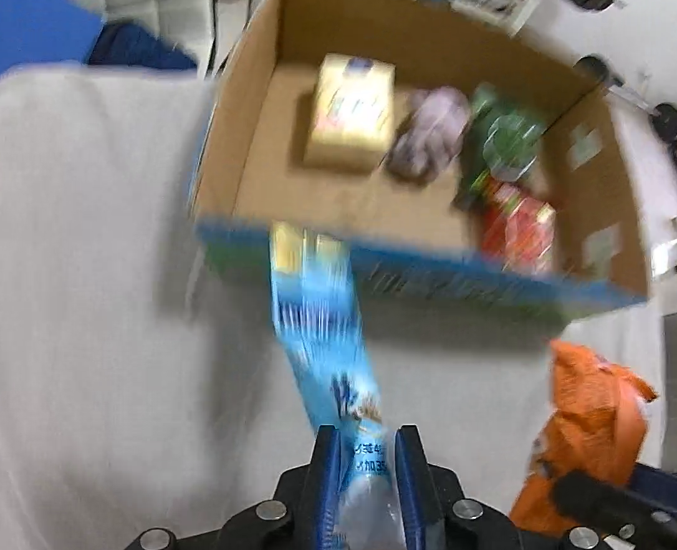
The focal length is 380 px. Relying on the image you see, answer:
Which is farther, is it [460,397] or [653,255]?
[653,255]

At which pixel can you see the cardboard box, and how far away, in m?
(250, 161), 0.307 m

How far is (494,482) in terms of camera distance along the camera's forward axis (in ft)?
0.86

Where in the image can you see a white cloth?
[19,318]

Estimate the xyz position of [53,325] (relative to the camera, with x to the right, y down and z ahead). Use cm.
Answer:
(-23.0, 2.9, 24.4)

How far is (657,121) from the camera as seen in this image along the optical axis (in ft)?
5.77

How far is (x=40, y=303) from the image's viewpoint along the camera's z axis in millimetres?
246

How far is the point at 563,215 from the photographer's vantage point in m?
0.35

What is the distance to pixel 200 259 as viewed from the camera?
28.3 centimetres

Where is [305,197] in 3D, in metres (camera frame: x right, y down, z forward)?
(-0.027, -0.063, 0.305)

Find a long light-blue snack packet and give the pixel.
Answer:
(321,337)

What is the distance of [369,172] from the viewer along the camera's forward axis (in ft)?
1.06

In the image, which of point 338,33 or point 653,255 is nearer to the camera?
point 338,33

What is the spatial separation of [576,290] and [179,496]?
313 mm

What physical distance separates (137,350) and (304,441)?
0.14 m

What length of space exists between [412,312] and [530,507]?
19.2cm

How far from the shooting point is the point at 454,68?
33.8 centimetres

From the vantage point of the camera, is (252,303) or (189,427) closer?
(189,427)

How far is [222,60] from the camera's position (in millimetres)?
816

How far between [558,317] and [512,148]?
0.16m
